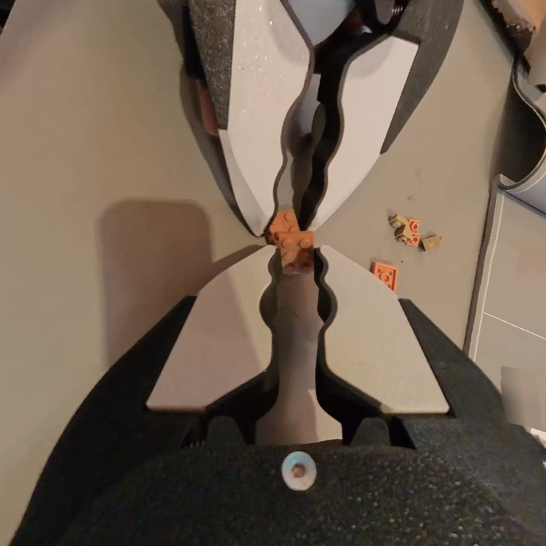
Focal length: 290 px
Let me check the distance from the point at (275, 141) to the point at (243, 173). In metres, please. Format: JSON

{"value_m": 0.018}

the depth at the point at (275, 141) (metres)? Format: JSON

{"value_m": 0.115}

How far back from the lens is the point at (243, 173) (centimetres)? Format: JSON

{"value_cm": 12.1}

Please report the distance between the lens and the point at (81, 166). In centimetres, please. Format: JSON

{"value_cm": 14.3}

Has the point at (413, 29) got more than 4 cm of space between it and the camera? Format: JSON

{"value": true}

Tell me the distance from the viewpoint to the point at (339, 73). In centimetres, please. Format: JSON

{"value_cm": 10.6}

